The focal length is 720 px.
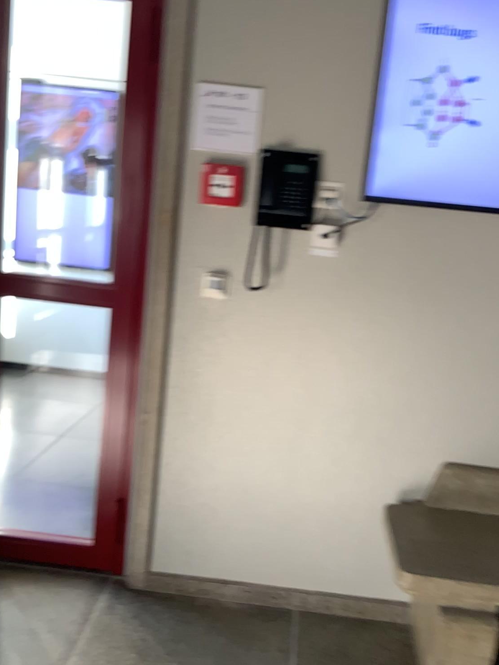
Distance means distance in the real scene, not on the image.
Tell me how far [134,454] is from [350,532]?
0.83 metres

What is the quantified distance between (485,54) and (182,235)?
1129 millimetres

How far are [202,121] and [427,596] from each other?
164 cm

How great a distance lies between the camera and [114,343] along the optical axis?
8.61 feet

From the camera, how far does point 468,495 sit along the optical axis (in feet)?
8.13

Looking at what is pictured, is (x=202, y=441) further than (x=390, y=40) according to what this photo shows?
Yes

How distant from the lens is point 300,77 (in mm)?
2357

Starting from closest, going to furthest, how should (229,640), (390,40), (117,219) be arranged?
(390,40), (229,640), (117,219)

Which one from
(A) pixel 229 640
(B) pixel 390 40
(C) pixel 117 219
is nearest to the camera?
(B) pixel 390 40

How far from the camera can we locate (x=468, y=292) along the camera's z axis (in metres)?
2.43

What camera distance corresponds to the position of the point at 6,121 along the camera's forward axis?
2.52 metres

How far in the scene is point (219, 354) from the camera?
254 centimetres

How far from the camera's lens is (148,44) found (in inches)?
95.3

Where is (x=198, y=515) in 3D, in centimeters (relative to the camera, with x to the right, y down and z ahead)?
(-18, 67, 265)

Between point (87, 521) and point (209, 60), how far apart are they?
193 cm

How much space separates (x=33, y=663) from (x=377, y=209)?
5.87 ft

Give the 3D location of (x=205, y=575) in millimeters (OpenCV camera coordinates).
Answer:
(-161, 899, 2676)

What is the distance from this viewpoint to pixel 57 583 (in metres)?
2.67

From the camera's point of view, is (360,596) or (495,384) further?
(360,596)

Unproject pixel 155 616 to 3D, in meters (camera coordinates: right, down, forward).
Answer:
(-0.33, 0.98, 2.51)

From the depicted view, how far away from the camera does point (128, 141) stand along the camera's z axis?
2509 mm

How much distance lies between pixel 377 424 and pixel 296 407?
0.29m
